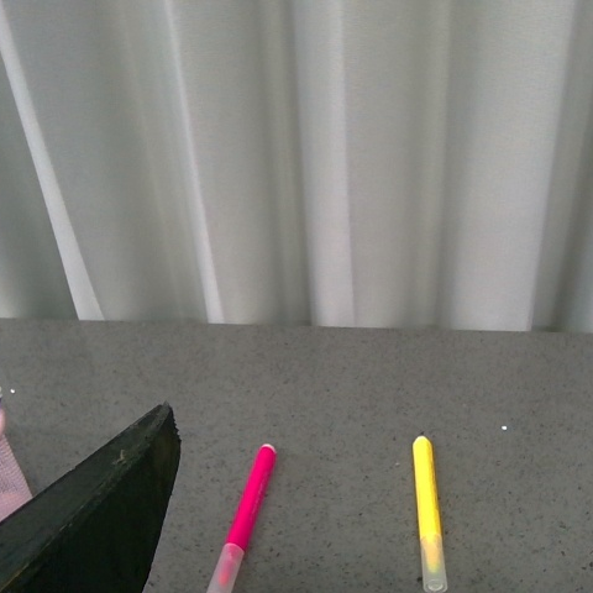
1. The pink pen at pixel (232, 552) is where the yellow marker at pixel (433, 559) has to end up. Which way does it move, left or right?
left
2. Picture the gripper moving 30 centimetres forward the way it points: would its fingertips end up past the yellow marker at pixel (433, 559)? (yes/no)
yes
3. Would the gripper's fingertips pass the pink pen at pixel (232, 552) on a forward move of 34 centimetres? (yes/no)
yes
4. For the gripper to reach the yellow marker at pixel (433, 559), is the correct image-space direction down or up?
down
